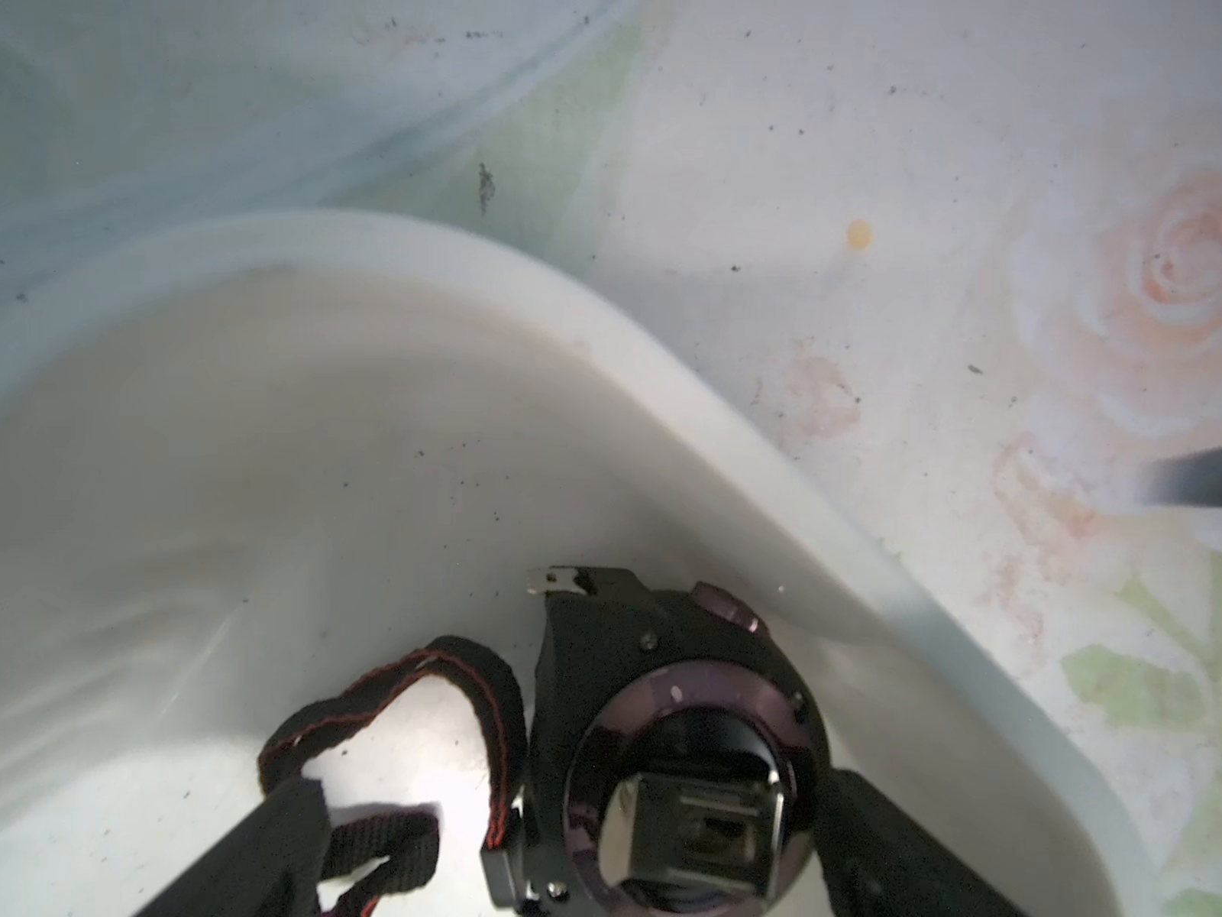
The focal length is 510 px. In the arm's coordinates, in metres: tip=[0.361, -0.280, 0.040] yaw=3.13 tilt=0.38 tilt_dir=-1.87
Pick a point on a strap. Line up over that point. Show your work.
Strap: pixel (398, 835)
Going straight down, the gripper lands at: (567, 782)
Error right in the image: about -0.037 m
Error up in the image: about -0.024 m
Image right, in the arm's axes = (cos(yaw), sin(yaw)) = (cos(3.13), sin(3.13)) = (-1.000, 0.012)
Image up, in the arm's axes = (-sin(yaw), cos(yaw)) = (-0.012, -1.000)
Move = error right * image right + error up * image up = -0.037 * (-1.000, 0.012) + (-0.024) * (-0.012, -1.000) = (0.037, 0.024) m
Target = tip + move = (0.361, -0.280) + (0.037, 0.024) = (0.398, -0.256) m
Length of the move = sqrt(0.037^2 + 0.024^2) = 0.044 m
Already lined up (within 0.02 m)? 0.044 >= 0.02, so no
